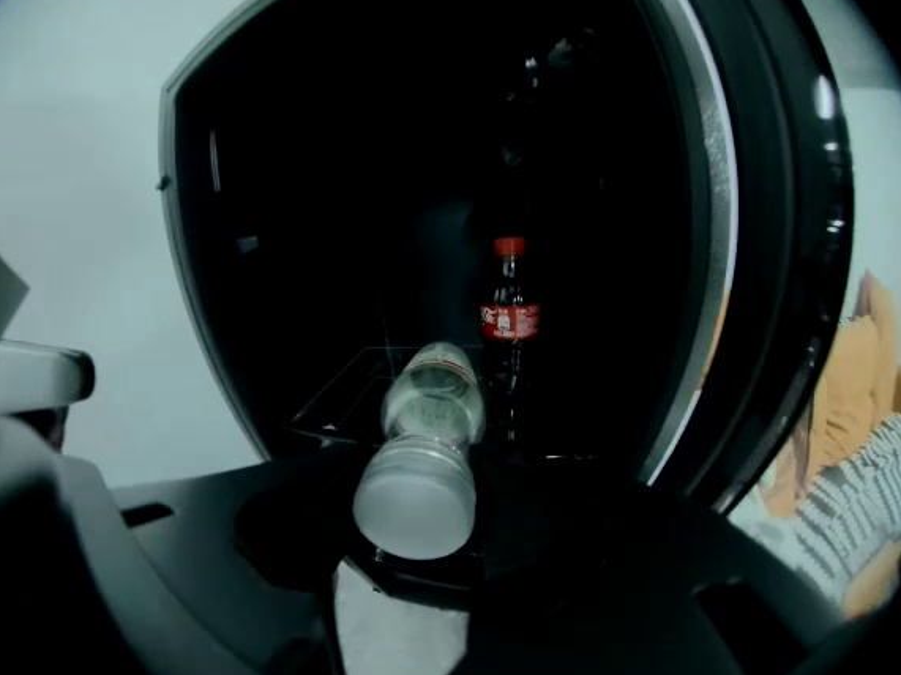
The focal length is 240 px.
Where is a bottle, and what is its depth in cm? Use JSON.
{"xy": [508, 314], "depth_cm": 20.6}
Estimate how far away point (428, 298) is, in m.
0.409
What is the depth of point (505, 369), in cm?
23.1
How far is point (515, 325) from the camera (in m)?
0.207
